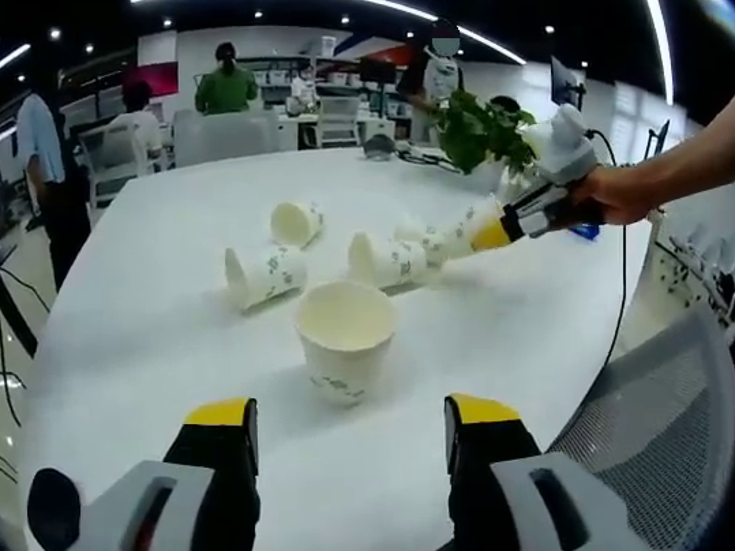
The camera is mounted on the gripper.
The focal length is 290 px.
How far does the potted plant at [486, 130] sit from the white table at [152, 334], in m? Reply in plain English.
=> The potted plant at [486, 130] lies at a distance from the white table at [152, 334] of about 0.853 m.
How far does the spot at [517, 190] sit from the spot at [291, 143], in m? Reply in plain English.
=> The spot at [517, 190] lies at a distance from the spot at [291, 143] of about 2.458 m.
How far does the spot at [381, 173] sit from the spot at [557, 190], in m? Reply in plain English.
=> The spot at [381, 173] lies at a distance from the spot at [557, 190] of about 0.665 m.
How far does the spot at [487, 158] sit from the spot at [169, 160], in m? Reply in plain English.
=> The spot at [487, 158] lies at a distance from the spot at [169, 160] of about 2.016 m.
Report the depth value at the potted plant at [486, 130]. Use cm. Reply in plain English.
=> The z-distance from the camera to the potted plant at [486, 130] is 67.7 cm.
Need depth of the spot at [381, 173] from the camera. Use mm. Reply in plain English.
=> The distance between the lens and the spot at [381, 173] is 861 mm.
